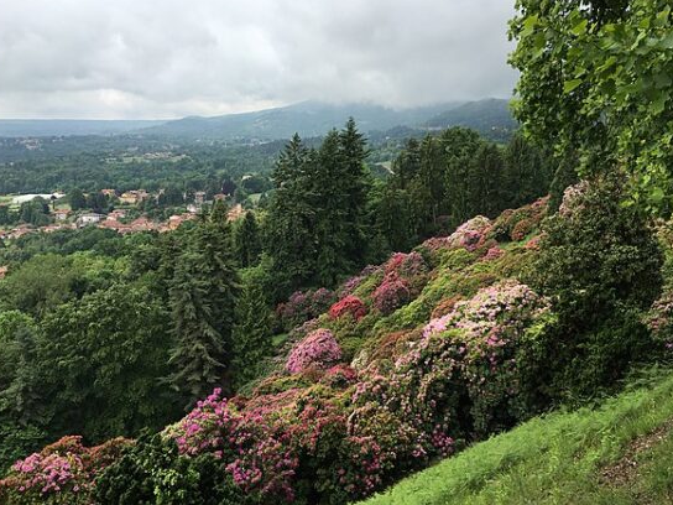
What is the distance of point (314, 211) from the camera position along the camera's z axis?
31.8 meters

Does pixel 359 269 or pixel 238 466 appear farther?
pixel 359 269

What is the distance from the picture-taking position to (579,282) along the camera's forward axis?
9675mm

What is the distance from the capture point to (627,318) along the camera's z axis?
8.17 m

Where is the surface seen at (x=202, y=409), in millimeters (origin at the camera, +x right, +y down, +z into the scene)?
(-2784, 3246, 10376)

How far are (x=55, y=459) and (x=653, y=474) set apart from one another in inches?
400

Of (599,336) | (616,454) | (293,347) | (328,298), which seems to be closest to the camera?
(616,454)

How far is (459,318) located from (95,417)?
1824 centimetres

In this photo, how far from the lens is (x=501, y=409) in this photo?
9.62 metres

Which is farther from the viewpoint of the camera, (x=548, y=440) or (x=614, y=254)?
(x=614, y=254)

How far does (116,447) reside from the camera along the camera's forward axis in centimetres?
1051

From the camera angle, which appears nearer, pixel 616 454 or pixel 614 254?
pixel 616 454

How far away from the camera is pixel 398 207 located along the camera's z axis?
37421 mm

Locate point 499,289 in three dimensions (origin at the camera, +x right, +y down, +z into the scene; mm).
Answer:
(3643, 817, 11184)

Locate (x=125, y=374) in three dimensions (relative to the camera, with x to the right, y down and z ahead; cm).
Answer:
(-936, 541, 2220)

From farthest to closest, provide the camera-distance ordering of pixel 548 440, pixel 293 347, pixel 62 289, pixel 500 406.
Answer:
1. pixel 62 289
2. pixel 293 347
3. pixel 500 406
4. pixel 548 440

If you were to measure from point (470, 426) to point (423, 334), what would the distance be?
2221 mm

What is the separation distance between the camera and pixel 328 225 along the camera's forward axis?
104ft

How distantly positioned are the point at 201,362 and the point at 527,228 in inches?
621

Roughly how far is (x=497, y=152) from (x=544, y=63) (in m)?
35.1

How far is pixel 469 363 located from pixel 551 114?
5.01m

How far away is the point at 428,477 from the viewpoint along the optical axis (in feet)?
25.8

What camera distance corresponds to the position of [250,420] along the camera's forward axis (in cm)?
1005
